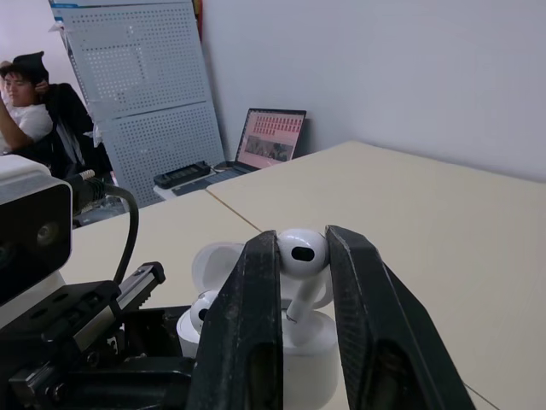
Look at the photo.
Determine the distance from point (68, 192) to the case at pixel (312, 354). 4.1 inches
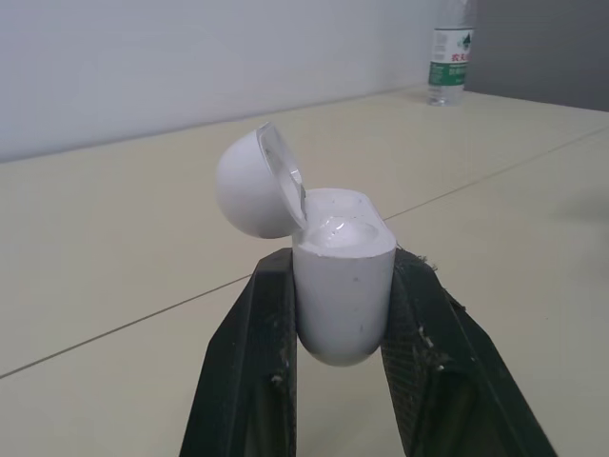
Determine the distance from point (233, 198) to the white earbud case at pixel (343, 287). 1.1 inches
